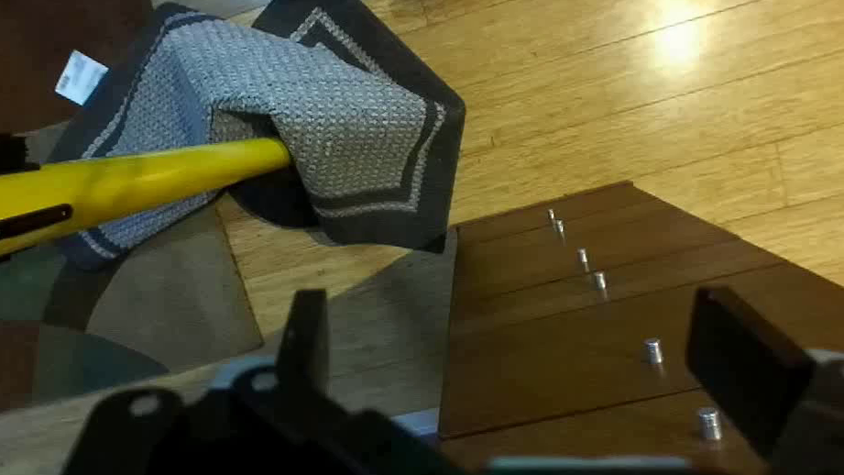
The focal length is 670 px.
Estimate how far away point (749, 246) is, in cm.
73.2
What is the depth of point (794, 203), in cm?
130.5
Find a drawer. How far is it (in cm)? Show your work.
Position in the image: (643, 231)
Endpoints: (455, 277), (699, 219)
Span in pixels = sqrt((699 - 455)^2 + (277 - 219)^2) = 251 px
True span ≈ 33.7 cm
Distance from the camera = focal length * true span / span in pixels = 670 * 33.7 / 251 = 90.0 cm
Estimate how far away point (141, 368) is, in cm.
157.9
